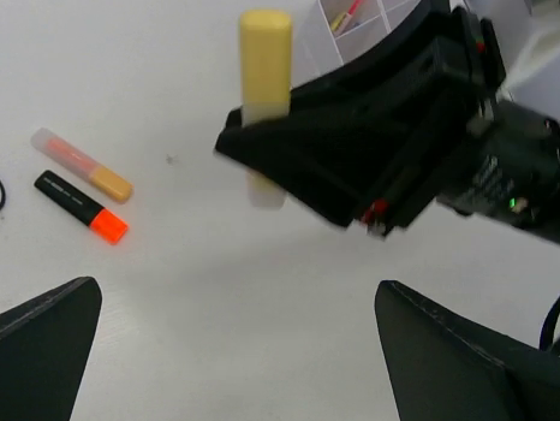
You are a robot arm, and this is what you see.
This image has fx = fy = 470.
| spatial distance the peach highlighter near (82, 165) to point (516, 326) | 61 centimeters. |
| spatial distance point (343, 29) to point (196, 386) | 47 centimeters. |
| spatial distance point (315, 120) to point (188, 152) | 38 centimeters. |
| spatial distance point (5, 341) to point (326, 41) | 54 centimeters. |
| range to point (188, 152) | 57 centimeters. |
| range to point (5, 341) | 9 centimeters. |
